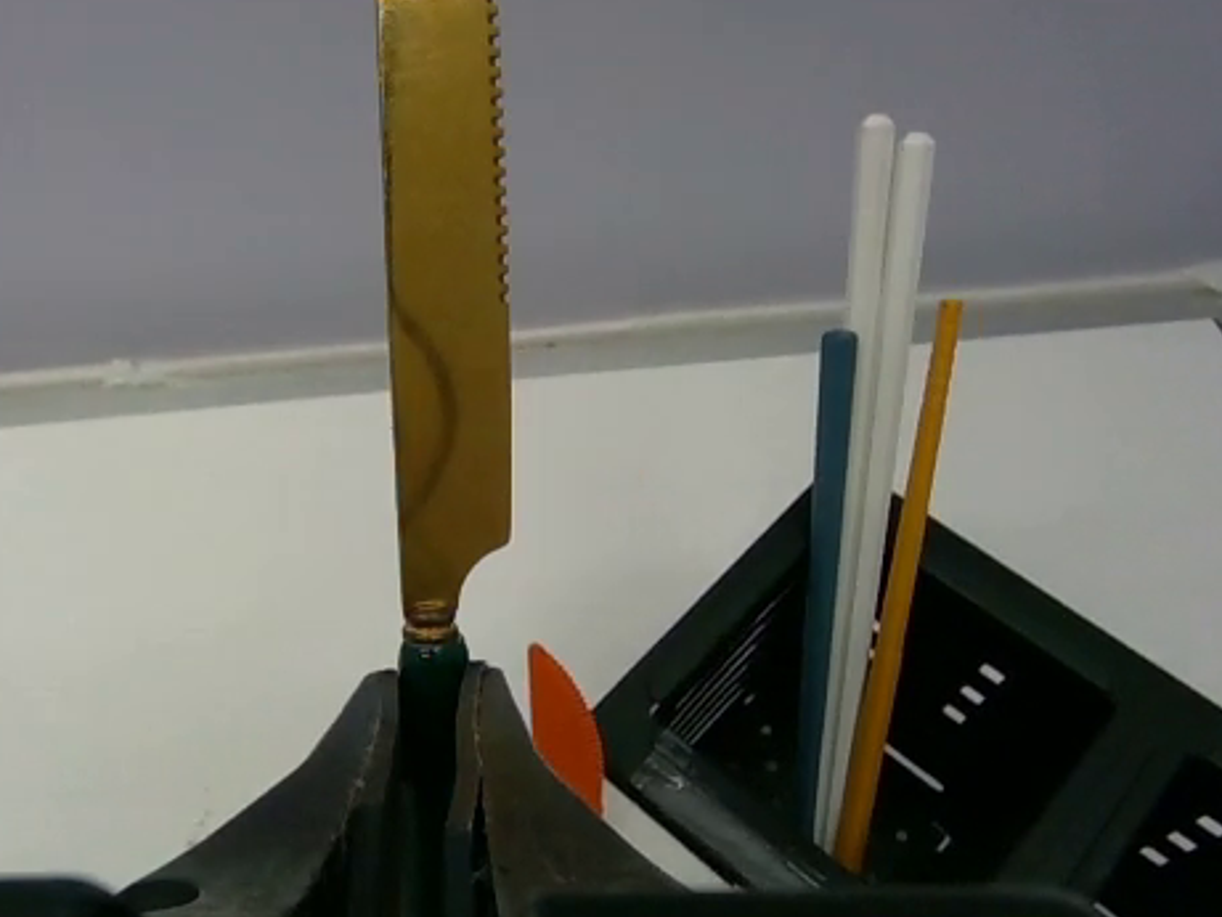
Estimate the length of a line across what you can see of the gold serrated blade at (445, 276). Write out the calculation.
True span ≈ 1.3 cm
Edge pixels: (387, 278), (504, 274)
Apparent span = sqrt((504 - 387)^2 + (278 - 274)^2) = 117 px
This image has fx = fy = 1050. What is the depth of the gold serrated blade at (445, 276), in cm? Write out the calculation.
Depth = focal length * true span / apparent span = 1050 * 1.3 / 117 = 11.7 cm
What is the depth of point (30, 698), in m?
0.382
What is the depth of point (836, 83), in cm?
39.1
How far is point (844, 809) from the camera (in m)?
0.269
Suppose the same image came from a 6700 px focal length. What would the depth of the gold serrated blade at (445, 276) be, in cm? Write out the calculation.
Depth = focal length * true span / apparent span = 6700 * 1.3 / 117 = 74.4 cm
